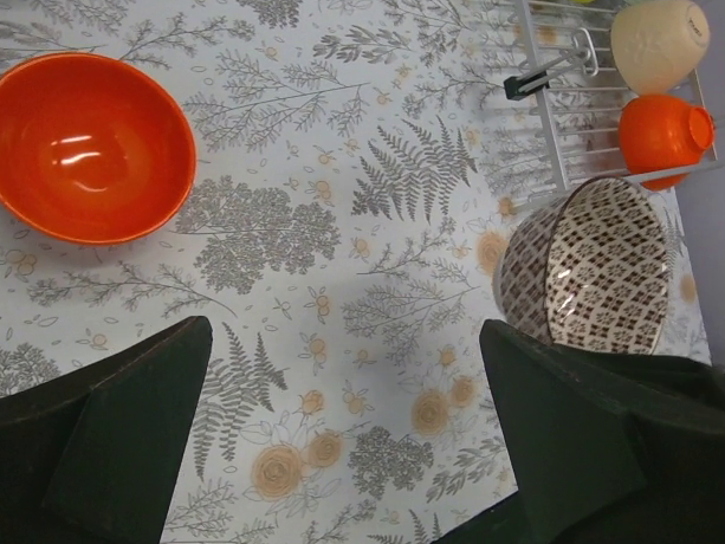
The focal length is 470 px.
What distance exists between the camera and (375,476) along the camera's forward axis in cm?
38.6

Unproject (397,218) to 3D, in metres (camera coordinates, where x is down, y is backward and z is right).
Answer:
(-0.049, -0.423, 0.032)

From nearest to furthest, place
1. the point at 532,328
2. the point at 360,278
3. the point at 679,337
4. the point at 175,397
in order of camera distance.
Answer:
the point at 175,397 < the point at 532,328 < the point at 360,278 < the point at 679,337

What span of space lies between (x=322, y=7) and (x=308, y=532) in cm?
43.7

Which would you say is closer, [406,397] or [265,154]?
[265,154]

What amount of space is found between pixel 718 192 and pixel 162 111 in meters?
0.708

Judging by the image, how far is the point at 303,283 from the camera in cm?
37.2

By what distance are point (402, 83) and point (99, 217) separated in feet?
0.966

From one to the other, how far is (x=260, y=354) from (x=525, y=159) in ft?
1.171

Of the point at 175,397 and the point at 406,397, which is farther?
the point at 406,397

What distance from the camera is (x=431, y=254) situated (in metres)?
0.437

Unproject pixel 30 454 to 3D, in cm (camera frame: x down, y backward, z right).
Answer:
(2.7, -6.5, -4.8)

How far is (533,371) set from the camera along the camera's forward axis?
0.109m

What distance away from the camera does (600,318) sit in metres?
0.295

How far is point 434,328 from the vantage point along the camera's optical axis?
1.413 feet

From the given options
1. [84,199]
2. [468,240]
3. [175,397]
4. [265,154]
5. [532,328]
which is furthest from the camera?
[468,240]

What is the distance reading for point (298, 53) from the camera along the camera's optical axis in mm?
390

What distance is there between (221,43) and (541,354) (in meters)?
0.353

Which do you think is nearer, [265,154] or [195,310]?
[195,310]

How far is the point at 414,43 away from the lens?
452 millimetres

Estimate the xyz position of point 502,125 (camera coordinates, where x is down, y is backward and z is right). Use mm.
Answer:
(-157, -500, 150)

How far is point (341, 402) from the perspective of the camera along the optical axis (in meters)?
0.378

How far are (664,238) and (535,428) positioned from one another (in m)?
0.224
